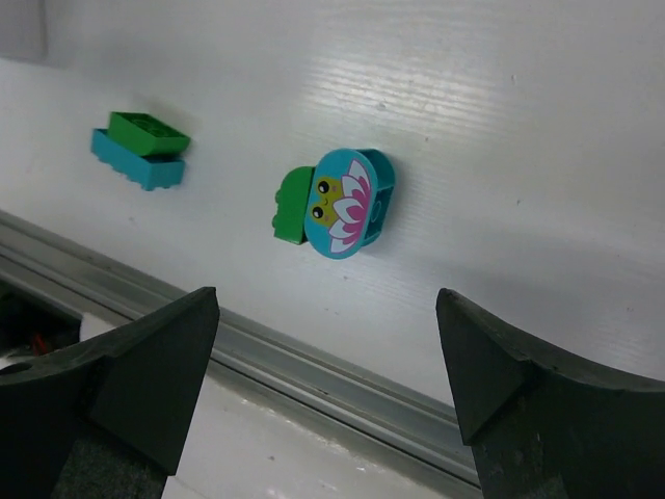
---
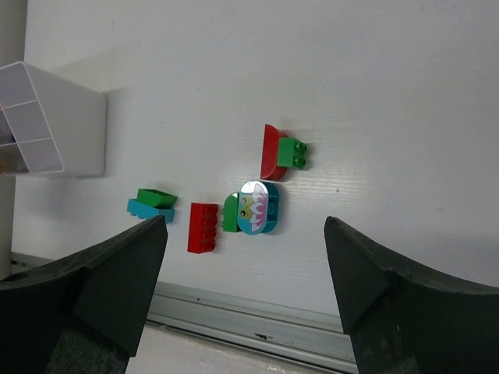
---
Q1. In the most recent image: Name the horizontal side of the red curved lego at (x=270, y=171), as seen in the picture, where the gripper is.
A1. left

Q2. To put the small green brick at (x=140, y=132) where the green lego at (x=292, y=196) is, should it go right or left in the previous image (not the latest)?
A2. right

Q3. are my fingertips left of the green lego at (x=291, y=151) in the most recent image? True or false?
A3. True

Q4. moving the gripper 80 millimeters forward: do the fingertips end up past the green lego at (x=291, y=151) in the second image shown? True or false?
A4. False

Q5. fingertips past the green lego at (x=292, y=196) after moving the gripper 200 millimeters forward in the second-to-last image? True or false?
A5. True

